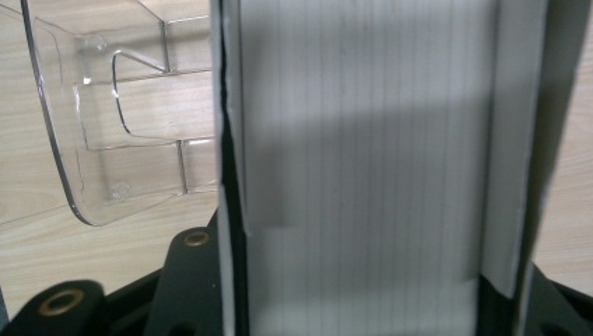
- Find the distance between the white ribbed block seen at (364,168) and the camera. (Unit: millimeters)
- That's 58 mm.
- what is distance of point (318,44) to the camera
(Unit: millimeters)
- 54 mm from the camera.
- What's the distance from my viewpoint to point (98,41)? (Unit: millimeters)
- The camera is 248 mm from point (98,41).
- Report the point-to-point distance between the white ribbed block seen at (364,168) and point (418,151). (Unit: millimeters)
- It's about 11 mm.
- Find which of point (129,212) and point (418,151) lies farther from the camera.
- The farther one is point (129,212).
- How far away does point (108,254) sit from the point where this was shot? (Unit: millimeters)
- About 269 mm.
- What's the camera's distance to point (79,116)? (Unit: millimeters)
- Depth: 255 mm.
